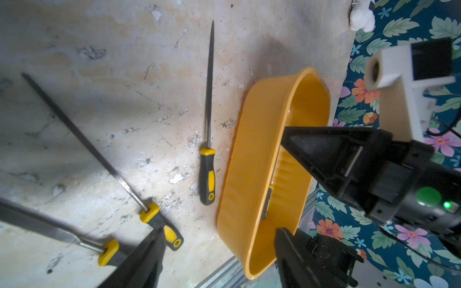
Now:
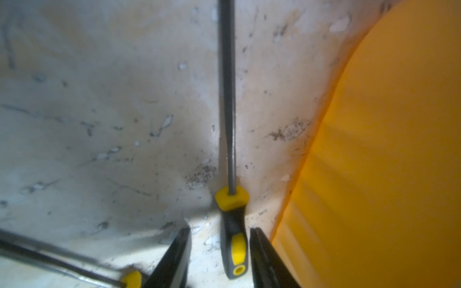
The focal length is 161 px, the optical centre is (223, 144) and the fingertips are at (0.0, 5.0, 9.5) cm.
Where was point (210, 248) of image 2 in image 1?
[192, 193]
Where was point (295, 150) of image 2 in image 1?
[230, 134]
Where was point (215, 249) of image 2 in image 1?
[194, 195]
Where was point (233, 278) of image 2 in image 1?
[207, 204]
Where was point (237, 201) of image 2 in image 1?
[209, 153]
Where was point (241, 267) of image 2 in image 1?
[212, 194]
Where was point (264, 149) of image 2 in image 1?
[219, 131]
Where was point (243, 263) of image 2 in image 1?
[213, 192]
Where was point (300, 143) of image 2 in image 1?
[232, 131]
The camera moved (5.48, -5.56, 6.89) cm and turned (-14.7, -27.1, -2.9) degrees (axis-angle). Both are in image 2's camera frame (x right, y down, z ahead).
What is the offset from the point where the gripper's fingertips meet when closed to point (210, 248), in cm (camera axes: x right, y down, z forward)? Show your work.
Match in image 1: (192, 193)
Lens distortion: small
With the camera's turn undone = (192, 193) rotated by (14.7, 27.1, 2.9) degrees = (268, 150)
Disparity in y = 150 − 248 = -98 px
Pixels from centre = 150 − 144 = 6 px
Depth = (focal length × move down − pixels from centre × move ahead) ÷ disparity = (161 × (-5.56) − 6 × 6.89) ÷ (-98) = (-895.16 − 41.34) ÷ (-98) = -936.5 ÷ (-98) = 9.6 cm
Right of the camera ≈ -0.7 cm
Down from the camera ≈ 5.8 cm
Offset = (right, down, depth) − fingertips = (-0.7, 5.8, 9.6) − (0.0, 5.0, 9.5) = (-0.7, 0.8, 0.1) cm
Between the fingers? yes
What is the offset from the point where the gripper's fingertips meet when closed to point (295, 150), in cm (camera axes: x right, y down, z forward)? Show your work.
Match in image 1: (230, 134)
Lens distortion: small
With the camera's turn undone = (230, 134) rotated by (14.7, 27.1, 2.9) degrees = (320, 88)
Disparity in y = 88 − 150 = -62 px
Pixels from centre = 88 − 144 = -56 px
Depth = (focal length × move down − pixels from centre × move ahead) ÷ disparity = (161 × (-5.56) − (-56) × 6.89) ÷ (-62) = (-895.16 − (-385.84)) ÷ (-62) = -509.32 ÷ (-62) = 8.2 cm
Right of the camera = (x − centre x) × depth ÷ focal length = (295 − 223) × 8.2 ÷ 161 = 3.7 cm
Down from the camera = (y − centre y) × depth ÷ focal length = (150 − 144) × 8.2 ÷ 161 = 0.3 cm
Offset = (right, down, depth) − fingertips = (3.7, 0.3, 8.2) − (0.0, 5.0, 9.5) = (3.7, -4.7, -1.3) cm
Between the fingers? no
